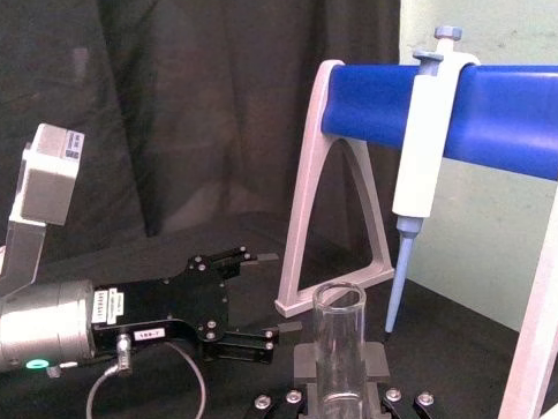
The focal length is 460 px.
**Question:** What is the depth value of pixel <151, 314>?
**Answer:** 334 mm

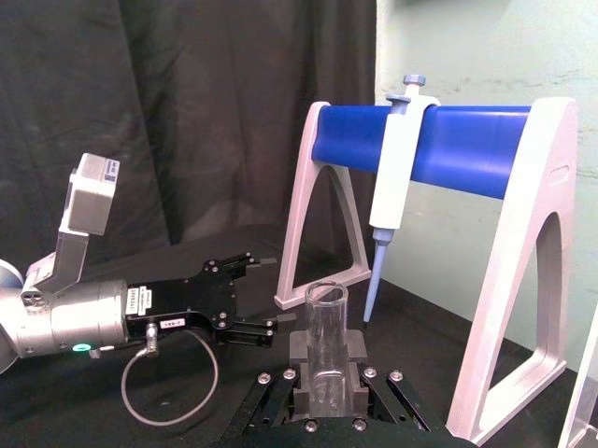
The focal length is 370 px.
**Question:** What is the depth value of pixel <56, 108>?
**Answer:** 583 mm

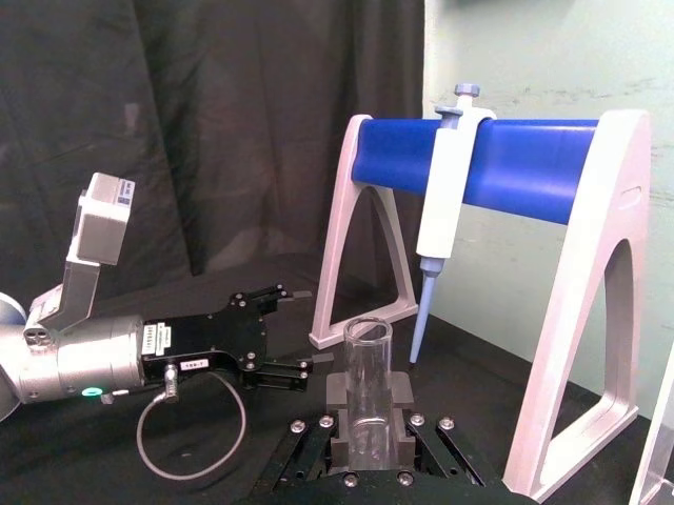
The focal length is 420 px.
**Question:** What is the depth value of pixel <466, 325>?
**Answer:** 937 mm

